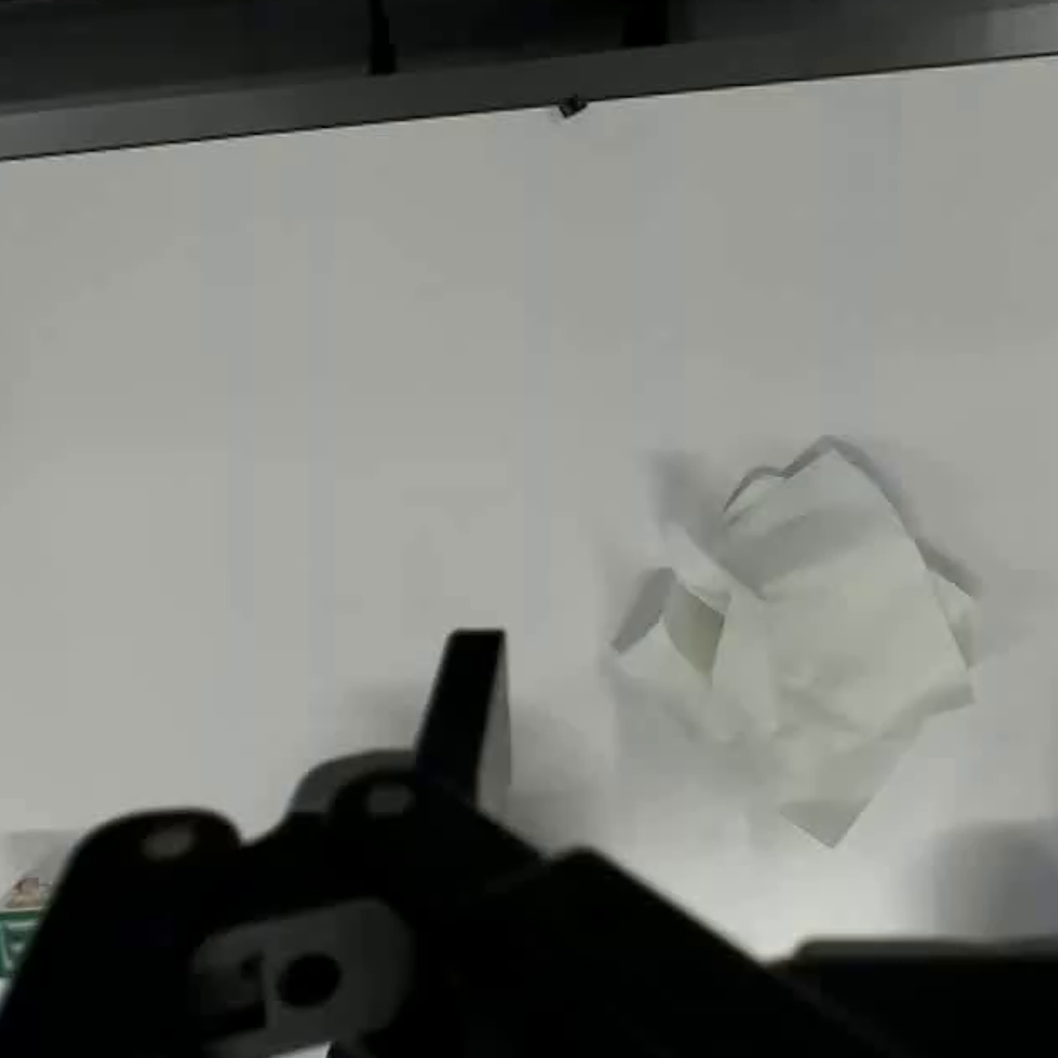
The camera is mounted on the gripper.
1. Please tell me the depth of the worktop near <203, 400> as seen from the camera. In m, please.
0.495 m.
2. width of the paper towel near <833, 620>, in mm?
119 mm.
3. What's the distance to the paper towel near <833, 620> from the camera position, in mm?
508 mm.
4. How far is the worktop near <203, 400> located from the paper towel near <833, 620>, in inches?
10.6 in.
